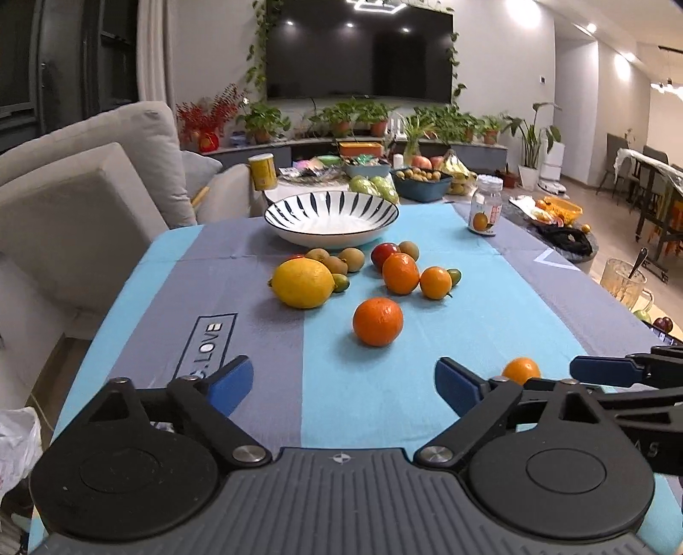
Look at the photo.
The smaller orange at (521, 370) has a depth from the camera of 18.9 centimetres.
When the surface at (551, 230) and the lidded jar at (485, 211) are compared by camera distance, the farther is the surface at (551, 230).
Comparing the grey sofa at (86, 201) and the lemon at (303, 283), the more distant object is the grey sofa.
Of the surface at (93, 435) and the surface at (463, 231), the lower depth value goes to the surface at (93, 435).
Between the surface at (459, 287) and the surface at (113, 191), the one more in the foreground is the surface at (459, 287).
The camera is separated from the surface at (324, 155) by 238.7 centimetres.
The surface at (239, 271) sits 35.4 centimetres from the camera.
